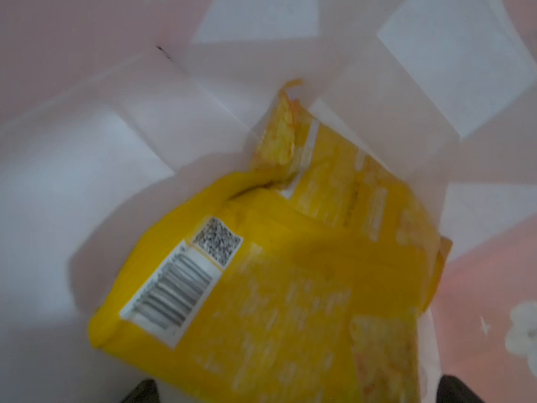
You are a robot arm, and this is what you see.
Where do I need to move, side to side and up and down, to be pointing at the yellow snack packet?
0.024 m to the left; 0.018 m up

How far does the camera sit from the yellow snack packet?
Around 0.115 m

